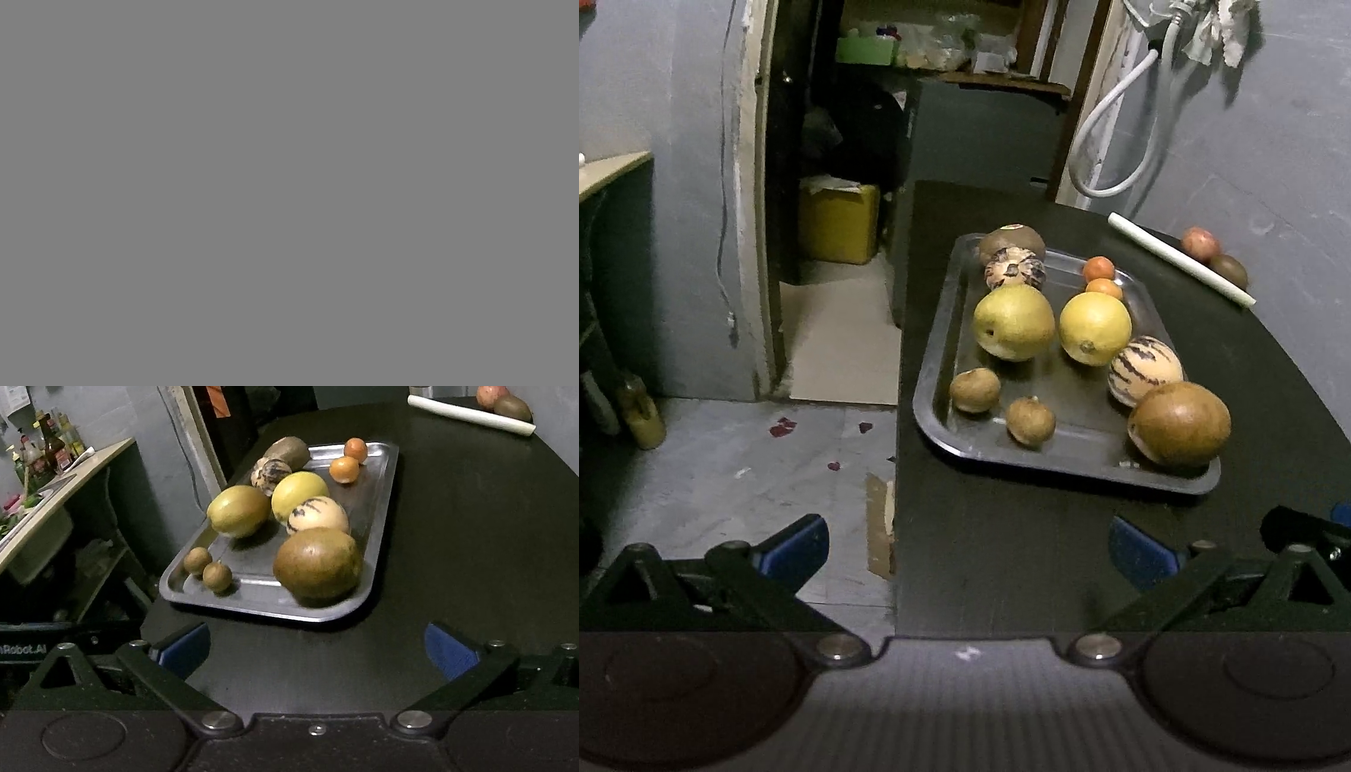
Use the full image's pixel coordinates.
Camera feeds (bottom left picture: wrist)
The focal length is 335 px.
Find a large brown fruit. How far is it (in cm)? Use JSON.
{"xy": [317, 564], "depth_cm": 22.7}
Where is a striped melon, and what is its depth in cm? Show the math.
Location: (317, 515)
Opposite edges: (288, 515), (347, 514)
Span in the image = √((347 - 288)² + (515 - 514)²) = 59 px
Real span ≈ 4.9 cm
Distance = focal length · real span / span in the image = 335 · 4.9 / 59 = 27.8 cm
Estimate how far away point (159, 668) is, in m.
0.076
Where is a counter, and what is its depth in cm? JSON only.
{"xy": [61, 498], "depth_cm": 71.8}
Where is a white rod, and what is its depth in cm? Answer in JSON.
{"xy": [469, 415], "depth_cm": 47.2}
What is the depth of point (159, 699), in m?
0.064
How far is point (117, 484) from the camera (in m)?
1.133
